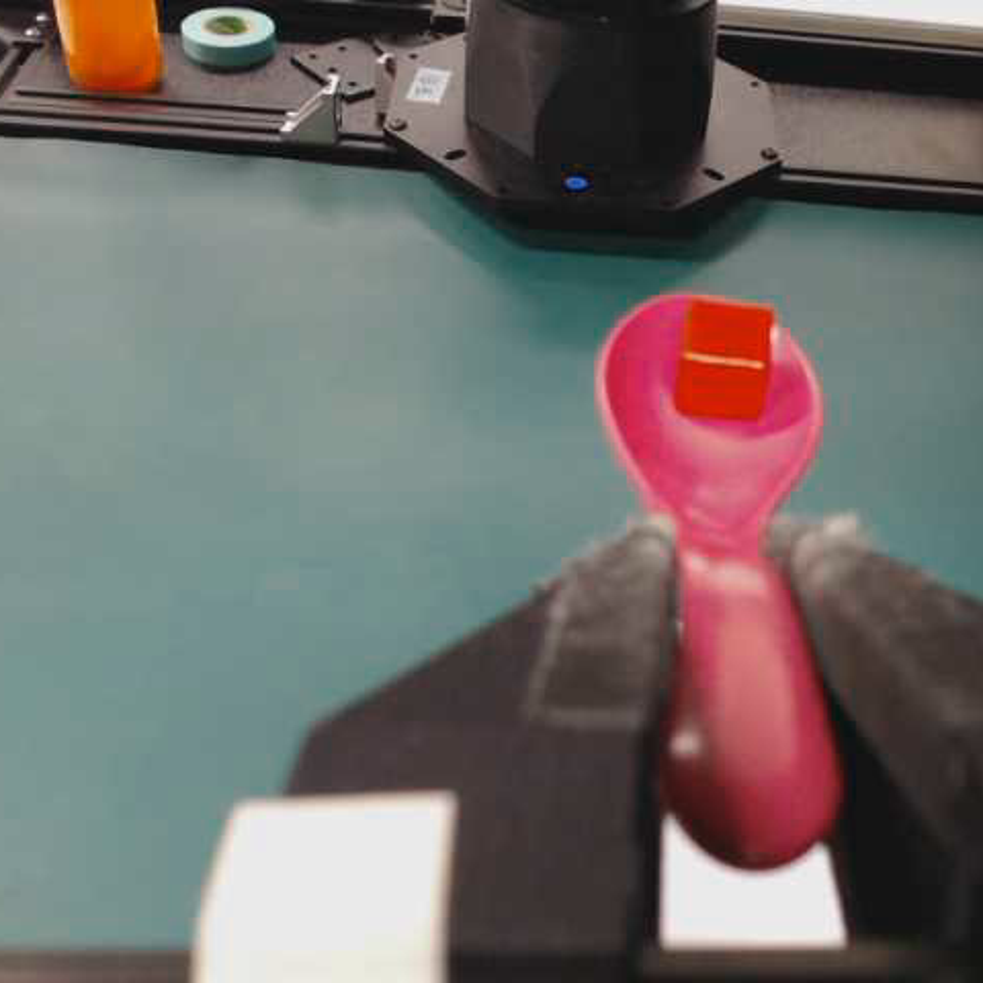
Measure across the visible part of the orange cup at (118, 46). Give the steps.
Actual span: about 4.8 cm
Edges: (64, 46), (160, 46)
Span in pixels = 160 - 64 = 96 px
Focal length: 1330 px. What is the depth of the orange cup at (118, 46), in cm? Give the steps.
Depth = focal length * actual span / span in pixels = 1330 * 4.8 / 96 = 66.5 cm
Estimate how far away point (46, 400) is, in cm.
51.9
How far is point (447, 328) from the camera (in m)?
0.581
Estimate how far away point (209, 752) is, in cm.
41.1
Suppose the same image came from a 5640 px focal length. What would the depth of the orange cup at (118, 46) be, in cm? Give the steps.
Depth = focal length * actual span / span in pixels = 5640 * 4.8 / 96 = 282.0 cm
